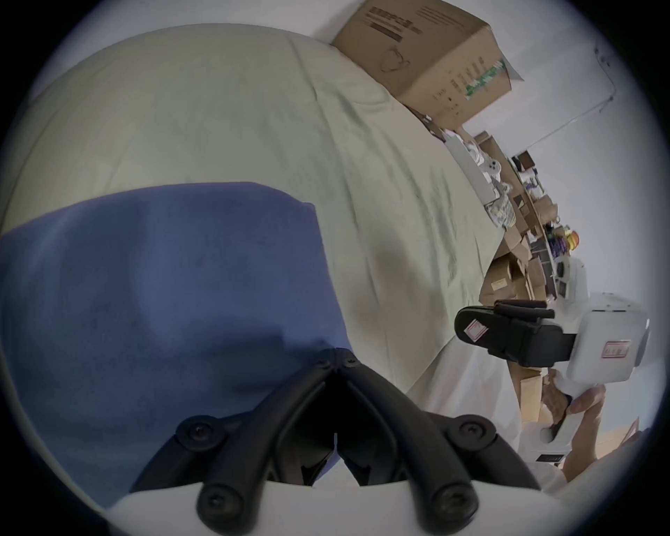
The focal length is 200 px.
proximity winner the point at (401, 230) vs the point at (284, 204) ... The point at (284, 204)
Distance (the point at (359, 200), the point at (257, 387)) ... 18.9 centimeters
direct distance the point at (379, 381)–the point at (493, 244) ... 61.3 centimeters
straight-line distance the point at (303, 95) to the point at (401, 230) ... 24.7 centimeters
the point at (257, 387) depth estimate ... 10.3 centimeters
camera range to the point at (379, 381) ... 7.2 centimeters
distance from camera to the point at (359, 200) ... 19.8 centimeters
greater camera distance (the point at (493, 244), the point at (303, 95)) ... The point at (493, 244)
